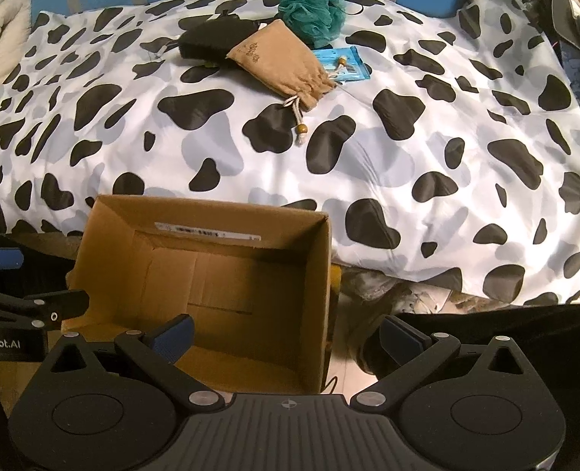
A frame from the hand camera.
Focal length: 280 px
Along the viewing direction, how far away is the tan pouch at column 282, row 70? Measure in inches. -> approximately 12.2 inches
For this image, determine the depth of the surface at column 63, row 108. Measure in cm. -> approximately 33.6 centimetres
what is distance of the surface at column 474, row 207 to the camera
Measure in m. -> approximately 0.296 metres
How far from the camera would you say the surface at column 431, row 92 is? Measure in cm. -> approximately 33.8 centimetres
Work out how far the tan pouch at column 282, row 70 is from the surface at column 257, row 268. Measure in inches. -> approximately 10.6 inches
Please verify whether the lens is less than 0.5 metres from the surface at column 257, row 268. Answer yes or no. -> yes
